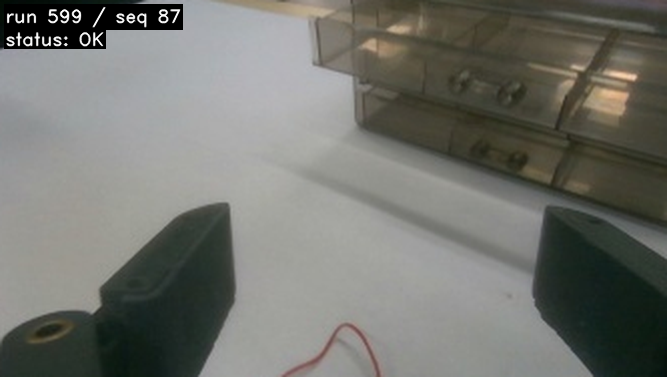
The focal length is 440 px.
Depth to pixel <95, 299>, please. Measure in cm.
Roughly 24.0 cm

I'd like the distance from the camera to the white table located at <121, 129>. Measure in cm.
Roughly 37.7 cm

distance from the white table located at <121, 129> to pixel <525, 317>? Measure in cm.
Roughly 34.2 cm

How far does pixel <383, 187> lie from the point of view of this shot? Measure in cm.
Roughly 29.5 cm

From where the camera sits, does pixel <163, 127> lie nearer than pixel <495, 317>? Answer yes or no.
No

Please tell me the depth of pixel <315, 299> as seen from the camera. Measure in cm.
Roughly 23.1 cm

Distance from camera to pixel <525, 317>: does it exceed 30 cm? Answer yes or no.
No

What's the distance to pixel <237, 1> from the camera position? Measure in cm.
Roughly 68.7 cm

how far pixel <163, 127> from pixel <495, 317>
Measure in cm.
Roughly 30.1 cm

